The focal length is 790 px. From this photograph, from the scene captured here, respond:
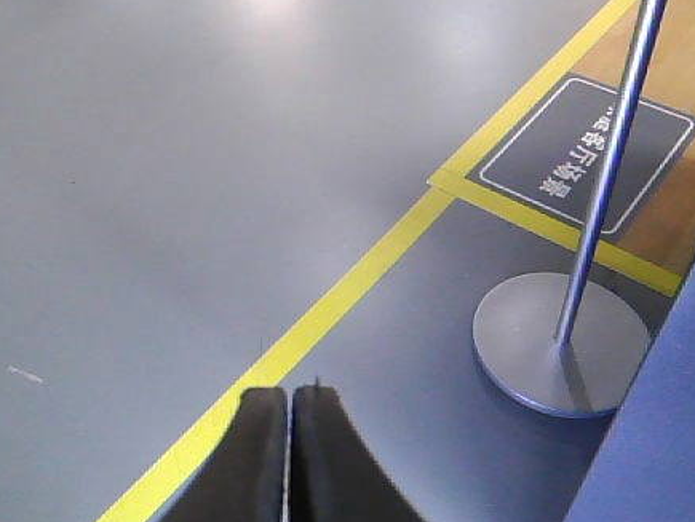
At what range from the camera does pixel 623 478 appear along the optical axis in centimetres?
77.7

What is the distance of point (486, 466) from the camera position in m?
1.16

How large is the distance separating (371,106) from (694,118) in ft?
2.18

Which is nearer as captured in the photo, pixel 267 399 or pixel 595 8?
pixel 267 399

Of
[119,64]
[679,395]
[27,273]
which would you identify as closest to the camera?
[679,395]

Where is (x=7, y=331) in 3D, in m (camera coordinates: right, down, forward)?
(-0.576, 0.120, 1.309)

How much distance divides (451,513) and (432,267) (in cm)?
45.2

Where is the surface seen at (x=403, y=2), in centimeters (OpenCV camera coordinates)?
(14.2, -66.3, 202.7)

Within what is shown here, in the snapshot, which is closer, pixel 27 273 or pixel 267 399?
pixel 267 399

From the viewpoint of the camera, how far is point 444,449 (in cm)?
117.8

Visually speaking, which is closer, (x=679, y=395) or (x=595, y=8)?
(x=679, y=395)

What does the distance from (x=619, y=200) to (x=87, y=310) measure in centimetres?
100.1

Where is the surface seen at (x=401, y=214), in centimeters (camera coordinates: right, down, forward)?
(10.3, -8.8, 150.3)

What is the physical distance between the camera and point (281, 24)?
1.96m

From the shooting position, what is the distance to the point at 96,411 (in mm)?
1205

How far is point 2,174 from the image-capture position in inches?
62.29

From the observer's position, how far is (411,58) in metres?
1.85

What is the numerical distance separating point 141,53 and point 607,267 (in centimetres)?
118.1

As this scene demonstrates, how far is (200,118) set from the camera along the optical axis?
5.595ft

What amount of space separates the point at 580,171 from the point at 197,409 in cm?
87.8

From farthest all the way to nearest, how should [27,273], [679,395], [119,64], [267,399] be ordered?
[119,64], [27,273], [679,395], [267,399]

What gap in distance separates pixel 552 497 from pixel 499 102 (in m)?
0.90

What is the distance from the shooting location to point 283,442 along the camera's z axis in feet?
0.32
